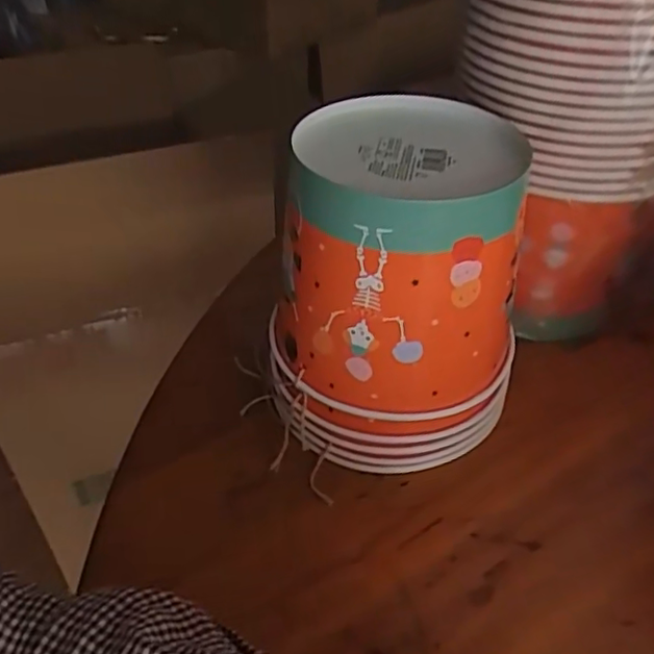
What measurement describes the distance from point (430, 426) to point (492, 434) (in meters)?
0.065

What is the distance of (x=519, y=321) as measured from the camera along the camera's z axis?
0.499 meters

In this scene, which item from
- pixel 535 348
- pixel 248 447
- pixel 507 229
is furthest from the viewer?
pixel 535 348

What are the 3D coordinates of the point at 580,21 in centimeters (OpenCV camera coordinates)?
(13.6, -16.4, 35.1)

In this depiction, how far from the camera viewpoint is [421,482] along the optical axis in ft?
1.342

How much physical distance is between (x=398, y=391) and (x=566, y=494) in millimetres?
129

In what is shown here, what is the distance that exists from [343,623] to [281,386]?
0.147m

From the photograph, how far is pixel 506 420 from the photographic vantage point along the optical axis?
442 millimetres

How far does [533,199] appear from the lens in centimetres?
41.7

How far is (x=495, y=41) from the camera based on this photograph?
1.257 feet

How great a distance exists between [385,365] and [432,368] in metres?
0.026

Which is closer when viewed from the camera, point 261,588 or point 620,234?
point 261,588

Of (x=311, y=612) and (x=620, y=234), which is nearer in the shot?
(x=311, y=612)

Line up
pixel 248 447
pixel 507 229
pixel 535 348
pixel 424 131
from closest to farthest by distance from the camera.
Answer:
pixel 507 229, pixel 424 131, pixel 248 447, pixel 535 348

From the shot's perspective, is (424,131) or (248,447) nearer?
(424,131)

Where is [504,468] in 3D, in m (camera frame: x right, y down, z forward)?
(0.113, 0.090, 0.416)

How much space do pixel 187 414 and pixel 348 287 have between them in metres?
0.174

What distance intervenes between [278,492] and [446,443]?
4.23 inches

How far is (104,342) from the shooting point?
2.612 feet

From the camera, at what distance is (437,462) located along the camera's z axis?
415mm

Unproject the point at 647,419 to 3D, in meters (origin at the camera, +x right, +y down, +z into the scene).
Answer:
(0.222, 0.064, 0.454)

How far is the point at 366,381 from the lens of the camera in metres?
0.373

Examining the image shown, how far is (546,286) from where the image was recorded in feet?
1.560
